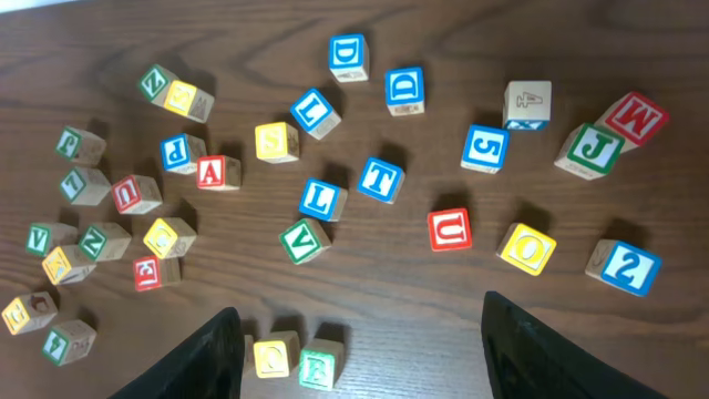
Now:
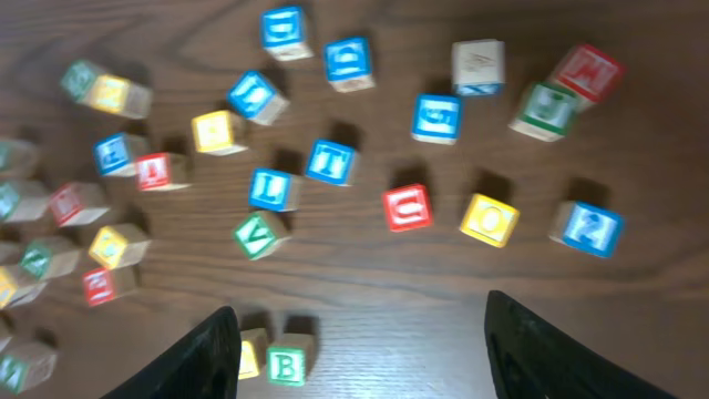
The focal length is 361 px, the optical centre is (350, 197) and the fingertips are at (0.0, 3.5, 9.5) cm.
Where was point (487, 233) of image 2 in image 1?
[524, 261]
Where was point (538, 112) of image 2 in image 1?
[582, 151]
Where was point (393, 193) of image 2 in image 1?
[438, 214]
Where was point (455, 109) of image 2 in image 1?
[502, 141]
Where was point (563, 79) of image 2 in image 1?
[610, 122]
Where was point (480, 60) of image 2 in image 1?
[532, 98]
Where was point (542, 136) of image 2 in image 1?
[583, 174]
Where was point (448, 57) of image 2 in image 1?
[501, 93]
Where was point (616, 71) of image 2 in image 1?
[661, 118]
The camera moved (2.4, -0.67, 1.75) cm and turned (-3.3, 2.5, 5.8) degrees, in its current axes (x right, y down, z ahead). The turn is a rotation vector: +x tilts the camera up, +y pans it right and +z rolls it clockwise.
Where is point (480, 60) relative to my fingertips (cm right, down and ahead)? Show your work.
Same point in image 1: (532, 98)
Lens distortion: small
Without the rotation = (532, 98) rotated by (3.3, -2.5, -5.8) degrees = (504, 60)
Disparity in x = 504 - 480 = 24 px
Pixels from centre = 504 - 350 = 154 px
Depth = (focal length × move right - pixels from centre × move ahead) / disparity = (361 × 2.4 - 154 × 1.75) / 24 = (866.4 - 269.5) / 24 = 596.9 / 24 = 24.9 cm
Right of the camera = (x - centre x) × depth / focal length = (480 - 350) × 24.9 / 361 = 9.0 cm
Down from the camera = (y - centre y) × depth / focal length = (60 - 197) × 24.9 / 361 = -9.4 cm
From the fingertips = (right, down, depth) - fingertips = (9.0, -9.4, 24.9) - (0.0, 3.5, 9.5) = (9.0, -12.9, 15.4) cm
Would closing now pinch that exact spot? no
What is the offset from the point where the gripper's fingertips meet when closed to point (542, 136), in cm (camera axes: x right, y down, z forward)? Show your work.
Same point in image 1: (583, 174)
Lens distortion: small, but the shift is too small to rely on once the turn is undone
Depth by eye ≈ 26.7 cm
Right of the camera = (x - centre x) × depth / focal length = (542 - 350) × 26.7 / 361 = 14.2 cm
Down from the camera = (y - centre y) × depth / focal length = (136 - 197) × 26.7 / 361 = -4.5 cm
From the fingertips = (right, down, depth) - fingertips = (14.2, -4.5, 26.7) - (0.0, 3.5, 9.5) = (14.2, -8.0, 17.2) cm
Would closing now pinch that exact spot? no
